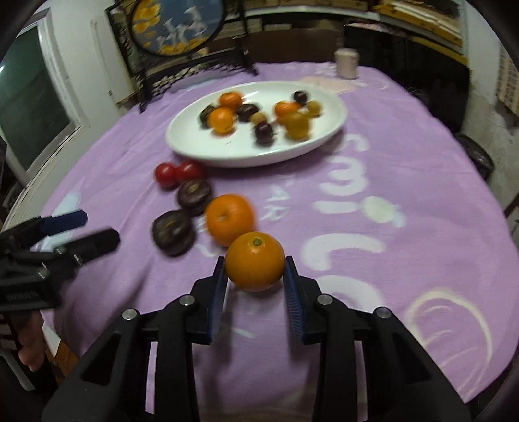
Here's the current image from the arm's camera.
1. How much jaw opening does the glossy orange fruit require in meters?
0.033
